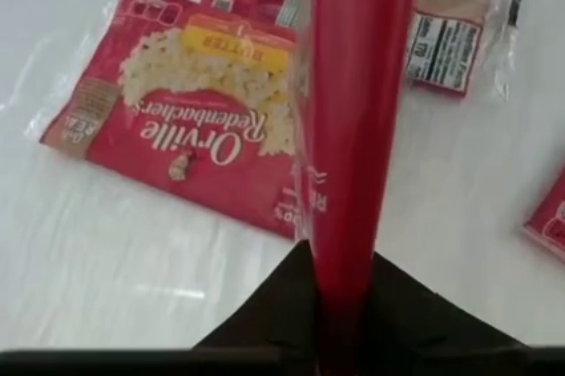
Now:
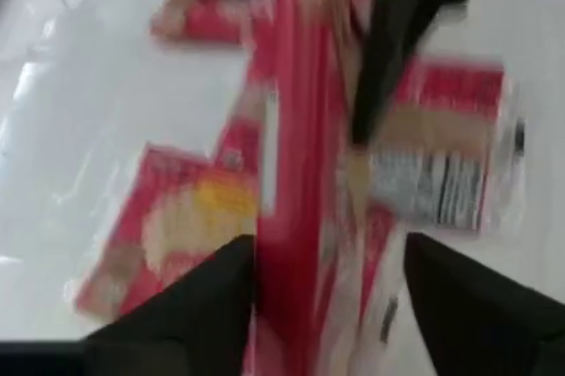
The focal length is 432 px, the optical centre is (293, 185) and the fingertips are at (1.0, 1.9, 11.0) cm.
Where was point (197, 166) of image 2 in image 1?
[183, 8]
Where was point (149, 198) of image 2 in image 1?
[128, 39]
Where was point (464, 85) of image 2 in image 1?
out of view
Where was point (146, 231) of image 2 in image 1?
[124, 72]
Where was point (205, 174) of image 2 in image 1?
[192, 18]
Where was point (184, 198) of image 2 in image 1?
[167, 40]
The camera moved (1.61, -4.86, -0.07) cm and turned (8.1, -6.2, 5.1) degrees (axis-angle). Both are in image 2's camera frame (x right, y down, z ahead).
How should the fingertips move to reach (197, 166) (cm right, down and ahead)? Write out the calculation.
Match in image 1: (183, 8)
Lens distortion: small
Corrected for the turn = (183, 8) rotated by (-8.1, 6.2, -5.1) degrees = (224, 86)
Shift in y = 86 − 166 = -80 px
Pixels from centre = 86 − 185 = -99 px
Depth = (focal length × move down − pixels from centre × move ahead) / shift = (432 × (-4.86) − (-99) × (-0.07)) / (-80) = (-2099.52 − 6.93) / (-80) = -2106.45 / (-80) = 26.3 cm
Right of the camera = (x − centre x) × depth / focal length = (197 − 293) × 26.3 / 432 = -5.8 cm
Down from the camera = (y − centre y) × depth / focal length = (166 − 185) × 26.3 / 432 = -1.2 cm
From the fingertips = (right, down, depth) − fingertips = (-5.8, -1.2, 26.3) − (1.0, 1.9, 11.0) = (-6.8, -3.1, 15.3) cm
Between the fingers? no
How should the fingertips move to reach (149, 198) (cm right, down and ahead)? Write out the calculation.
Match in image 1: (128, 39)
Lens distortion: small
Corrected for the turn = (128, 39) rotated by (-8.1, 6.2, -5.1) degrees = (175, 120)
Shift in y = 120 − 198 = -78 px
Pixels from centre = 120 − 185 = -65 px
Depth = (focal length × move down − pixels from centre × move ahead) / shift = (432 × (-4.86) − (-65) × (-0.07)) / (-78) = (-2099.52 − 4.55) / (-78) = -2104.07 / (-78) = 27.0 cm
Right of the camera = (x − centre x) × depth / focal length = (149 − 293) × 27.0 / 432 = -9.0 cm
Down from the camera = (y − centre y) × depth / focal length = (198 − 185) × 27.0 / 432 = 0.8 cm
From the fingertips = (right, down, depth) − fingertips = (-9.0, 0.8, 27.0) − (1.0, 1.9, 11.0) = (-10.0, -1.1, 16.0) cm
Between the fingers? no
